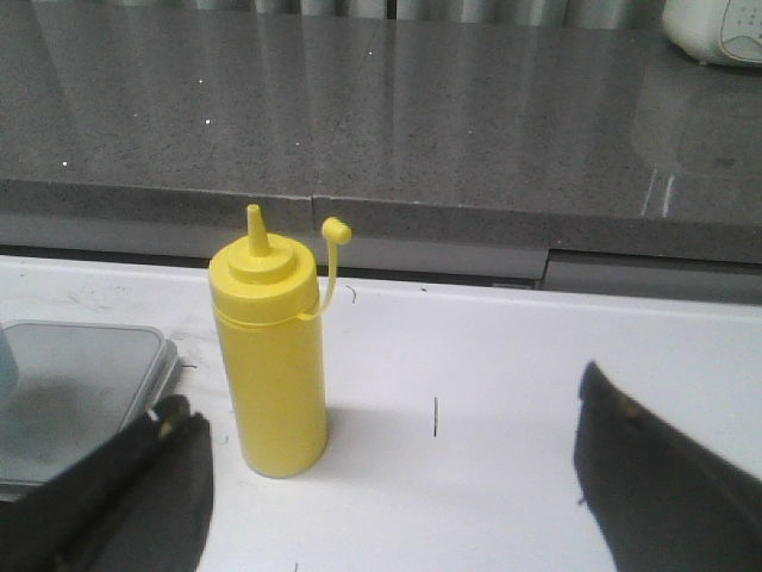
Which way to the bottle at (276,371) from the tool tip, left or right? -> Left.
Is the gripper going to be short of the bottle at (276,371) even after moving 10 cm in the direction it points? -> yes
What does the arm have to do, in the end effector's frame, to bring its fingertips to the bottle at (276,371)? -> 6.3 cm to the left, 10.2 cm down, 20.0 cm forward.
